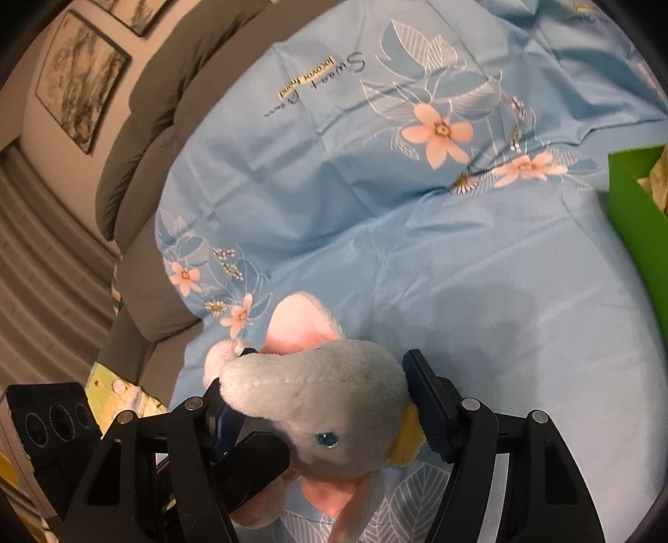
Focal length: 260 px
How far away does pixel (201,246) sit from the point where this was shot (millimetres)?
About 515 mm
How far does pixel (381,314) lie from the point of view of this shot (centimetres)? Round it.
About 27 cm
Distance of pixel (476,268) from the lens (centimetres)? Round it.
About 22 cm
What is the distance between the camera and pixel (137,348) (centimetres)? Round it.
About 86 cm
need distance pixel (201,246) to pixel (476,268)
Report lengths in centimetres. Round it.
About 52 cm
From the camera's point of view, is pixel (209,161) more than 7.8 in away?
Yes
